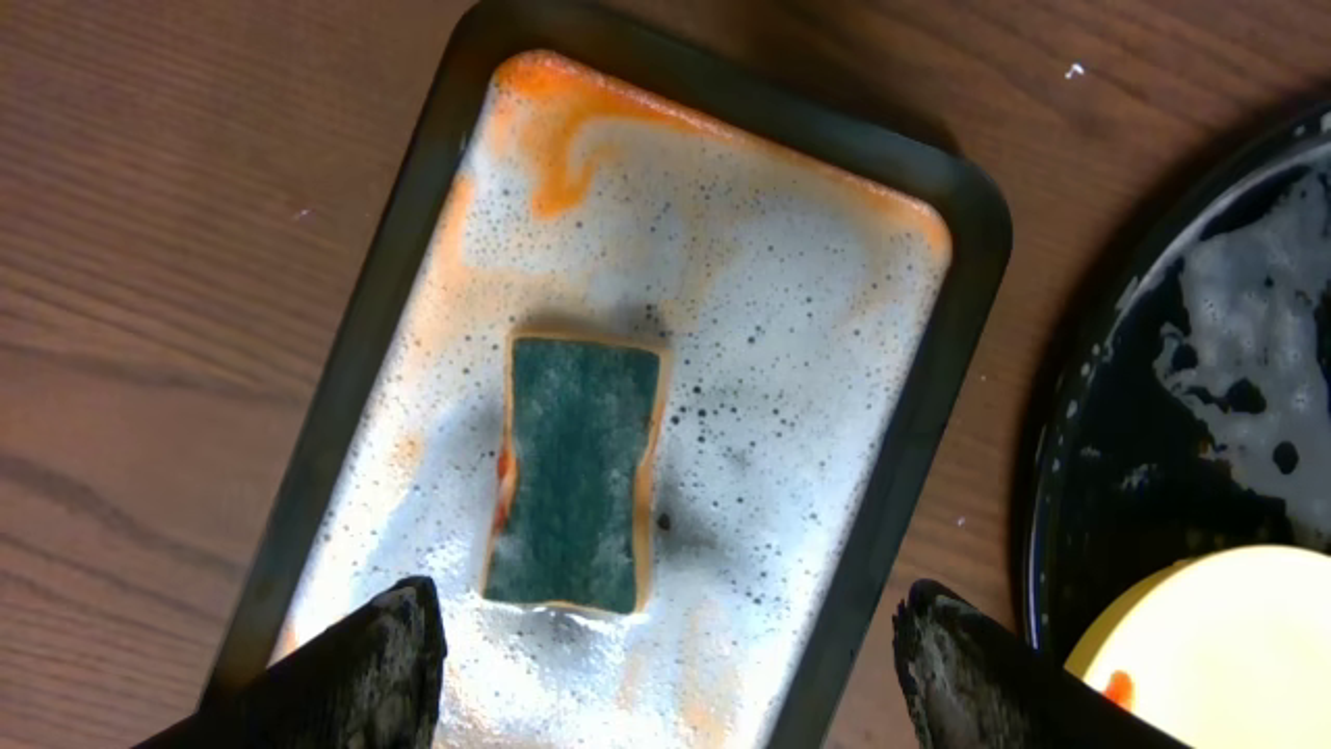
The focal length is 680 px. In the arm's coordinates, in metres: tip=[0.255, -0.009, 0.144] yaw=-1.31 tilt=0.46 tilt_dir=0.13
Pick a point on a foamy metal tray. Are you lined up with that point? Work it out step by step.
Foamy metal tray: at (810, 331)
Where the gripper would land: (641, 480)
Offset right in the picture ≈ 0.062 m
Offset up in the picture ≈ 0.050 m
Picture right, in the arm's axes = (cos(yaw), sin(yaw)) = (cos(-1.31), sin(-1.31)) = (0.258, -0.966)
Picture up, in the arm's axes = (-sin(yaw), cos(yaw)) = (0.966, 0.258)
Move = offset right * picture right + offset up * picture up = 0.062 * (0.258, -0.966) + 0.050 * (0.966, 0.258) = (0.064, -0.047) m
Target = tip + move = (0.255, -0.009) + (0.064, -0.047) = (0.319, -0.056) m
Distance to move = sqrt(0.064^2 + (-0.047)^2) = 0.079 m
Lined up (within 0.02 m)? 0.079 >= 0.02, so no
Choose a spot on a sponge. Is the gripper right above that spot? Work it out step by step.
Sponge: at (577, 469)
Where the gripper would land: (641, 480)
Offset right in the picture ≈ -0.021 m
Offset up in the picture ≈ 0.003 m
Picture right, in the arm's axes = (cos(yaw), sin(yaw)) = (cos(-1.31), sin(-1.31)) = (0.258, -0.966)
Picture up, in the arm's axes = (-sin(yaw), cos(yaw)) = (0.966, 0.258)
Move = offset right * picture right + offset up * picture up = -0.021 * (0.258, -0.966) + 0.003 * (0.966, 0.258) = (-0.003, 0.021) m
Target = tip + move = (0.255, -0.009) + (-0.003, 0.021) = (0.252, 0.012) m
Distance to move = sqrt((-0.003)^2 + 0.021^2) = 0.021 m
Lined up (within 0.02 m)? 0.021 >= 0.02, so no
